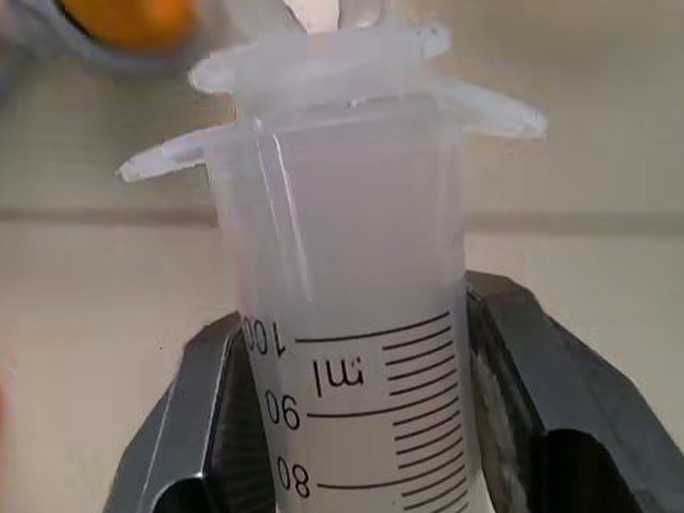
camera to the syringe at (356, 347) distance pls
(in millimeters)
73 millimeters
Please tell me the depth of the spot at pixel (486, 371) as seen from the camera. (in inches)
3.0 inches
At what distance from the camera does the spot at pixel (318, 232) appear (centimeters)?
7.2 centimeters
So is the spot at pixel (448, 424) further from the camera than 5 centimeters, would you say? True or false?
true
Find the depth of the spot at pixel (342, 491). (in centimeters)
7.7 centimeters
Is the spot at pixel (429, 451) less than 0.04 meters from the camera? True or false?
false
